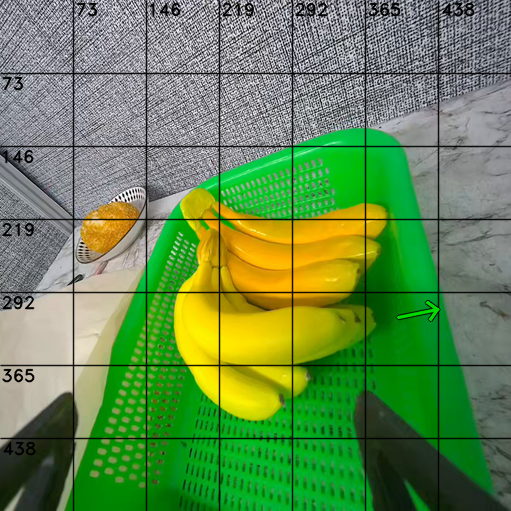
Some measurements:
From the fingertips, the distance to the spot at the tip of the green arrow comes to 5.6in.
